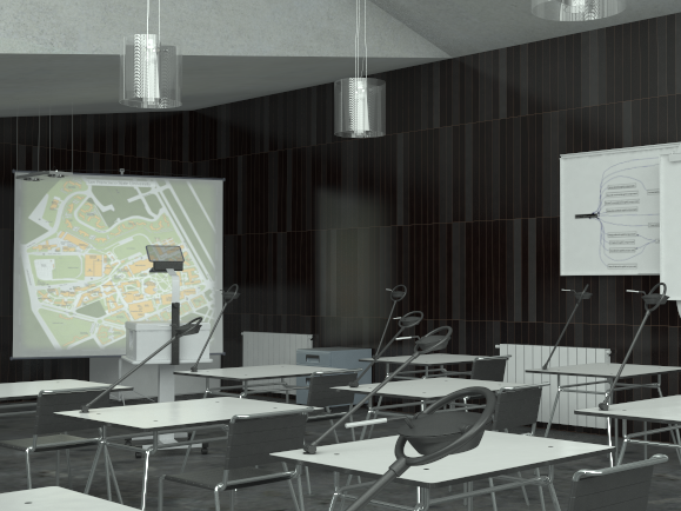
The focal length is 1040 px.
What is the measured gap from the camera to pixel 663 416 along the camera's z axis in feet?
13.6

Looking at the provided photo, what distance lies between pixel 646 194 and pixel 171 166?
606 cm

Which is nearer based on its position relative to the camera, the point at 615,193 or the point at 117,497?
the point at 117,497

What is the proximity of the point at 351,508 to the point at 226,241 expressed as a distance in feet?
34.8

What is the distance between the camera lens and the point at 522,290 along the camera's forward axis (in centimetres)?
874

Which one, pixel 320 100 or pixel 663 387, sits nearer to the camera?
pixel 663 387

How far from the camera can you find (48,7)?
676 centimetres

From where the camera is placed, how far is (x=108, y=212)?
10.4 metres

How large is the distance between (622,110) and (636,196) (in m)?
0.71

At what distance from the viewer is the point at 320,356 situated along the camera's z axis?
974cm

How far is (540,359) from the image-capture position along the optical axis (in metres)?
8.50

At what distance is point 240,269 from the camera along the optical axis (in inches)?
456

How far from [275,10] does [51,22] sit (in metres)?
1.90

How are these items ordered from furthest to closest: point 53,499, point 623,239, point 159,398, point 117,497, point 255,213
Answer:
point 255,213 → point 623,239 → point 159,398 → point 117,497 → point 53,499

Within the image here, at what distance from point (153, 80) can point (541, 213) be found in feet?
12.7

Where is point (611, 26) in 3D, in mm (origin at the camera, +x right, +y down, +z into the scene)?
(2158, -1825, 8223)

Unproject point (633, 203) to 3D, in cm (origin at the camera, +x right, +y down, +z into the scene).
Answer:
(226, -40, 795)

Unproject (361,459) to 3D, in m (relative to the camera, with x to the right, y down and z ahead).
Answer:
(0.06, 0.62, 3.15)

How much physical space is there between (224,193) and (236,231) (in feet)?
1.64

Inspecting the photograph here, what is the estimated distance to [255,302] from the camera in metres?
11.4

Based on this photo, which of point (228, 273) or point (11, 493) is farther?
point (228, 273)

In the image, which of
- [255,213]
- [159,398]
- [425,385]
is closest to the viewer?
[425,385]

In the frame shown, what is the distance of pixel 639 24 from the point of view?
804 cm
